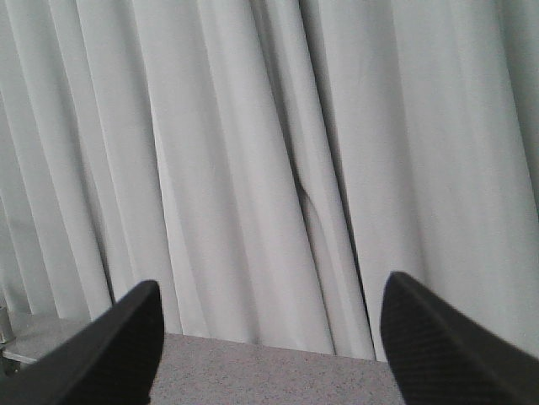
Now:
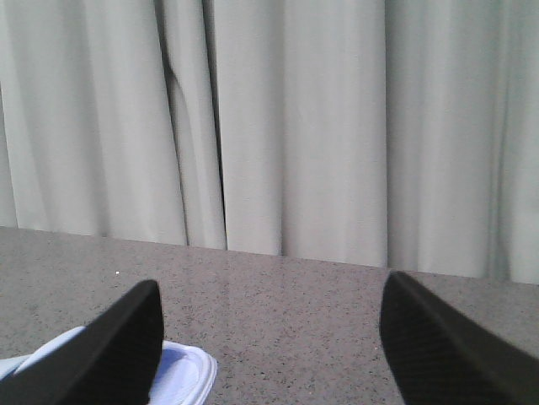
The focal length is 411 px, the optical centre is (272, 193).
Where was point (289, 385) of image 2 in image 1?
out of view
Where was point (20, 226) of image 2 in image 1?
[185, 333]
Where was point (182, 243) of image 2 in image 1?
[330, 354]
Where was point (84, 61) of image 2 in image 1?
[228, 189]
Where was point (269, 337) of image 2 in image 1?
out of view
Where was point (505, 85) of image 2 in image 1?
out of view
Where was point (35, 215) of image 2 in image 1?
[197, 324]
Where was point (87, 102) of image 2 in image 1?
[232, 223]
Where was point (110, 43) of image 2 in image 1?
[249, 174]
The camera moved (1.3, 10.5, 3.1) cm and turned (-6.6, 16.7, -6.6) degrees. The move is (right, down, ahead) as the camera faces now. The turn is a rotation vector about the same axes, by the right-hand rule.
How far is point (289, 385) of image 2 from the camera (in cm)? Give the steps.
Match in image 1: out of view, so can't triangulate
Depth by eye ≈ 39.0 cm
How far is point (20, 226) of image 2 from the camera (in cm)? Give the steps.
Match in image 1: (185, 333)
Lens distortion: small
Without the rotation = (185, 333) rotated by (6.6, -16.7, 6.6) degrees = (38, 276)
Parallax in y = 276 − 226 = 50 px
Pixels from centre = 276 − 193 = 83 px
Depth = (focal length × move down − pixels from centre × move ahead) ÷ parallax = (411 × 10.5 − 83 × 3.1) ÷ 50 = (4315.5 − 257.3) ÷ 50 = 4058.2 ÷ 50 = 81.2 cm
